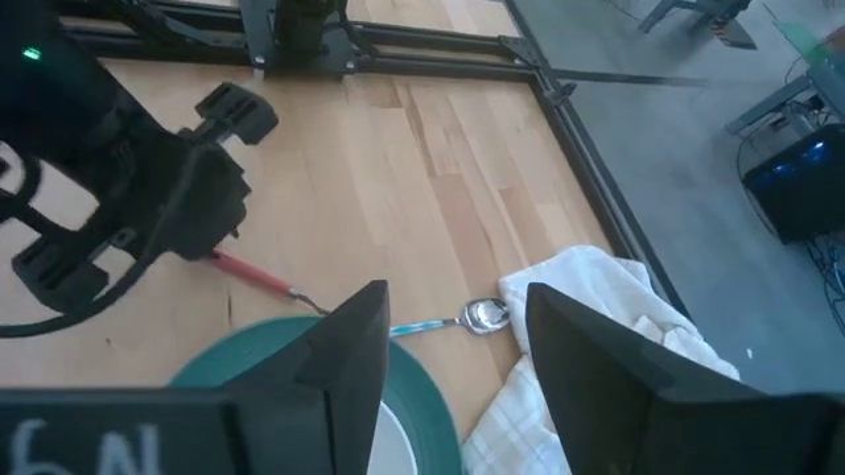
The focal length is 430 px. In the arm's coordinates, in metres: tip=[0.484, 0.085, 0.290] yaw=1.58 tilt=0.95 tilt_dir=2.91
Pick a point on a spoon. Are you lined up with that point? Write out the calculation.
Spoon: at (482, 313)
Where the gripper would land, going straight down: (317, 439)
Offset right in the picture ≈ 0.150 m
Offset up in the picture ≈ 0.124 m
Picture right, in the arm's axes = (cos(yaw), sin(yaw)) = (cos(1.58), sin(1.58)) = (-0.009, 1.000)
Picture up, in the arm's axes = (-sin(yaw), cos(yaw)) = (-1.000, -0.009)
Move = offset right · picture right + offset up · picture up = 0.150 · (-0.009, 1.000) + 0.124 · (-1.000, -0.009) = (-0.125, 0.149) m
Target = tip + move = (0.484, 0.085) + (-0.125, 0.149) = (0.359, 0.234) m
Length of the move = √((-0.125)² + 0.149²) = 0.194 m
Lined up (within 0.02 m)? 0.194 ≥ 0.02, so no
